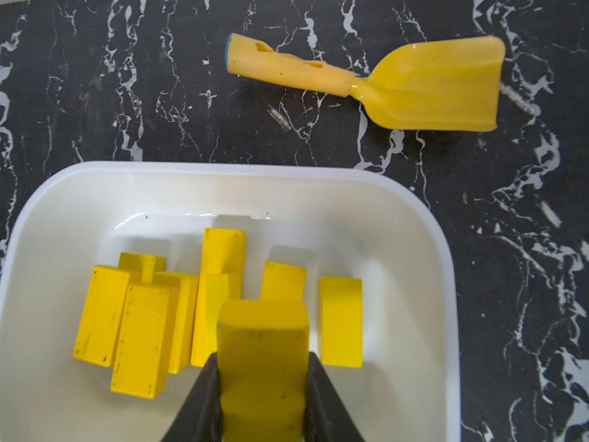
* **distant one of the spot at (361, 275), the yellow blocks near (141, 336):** spot at (361, 275)
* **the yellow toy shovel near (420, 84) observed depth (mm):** 204
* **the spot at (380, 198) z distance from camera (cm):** 14.4
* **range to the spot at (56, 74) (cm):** 21.7
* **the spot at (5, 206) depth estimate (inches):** 7.7
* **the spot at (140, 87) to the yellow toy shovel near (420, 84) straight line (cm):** 24.0
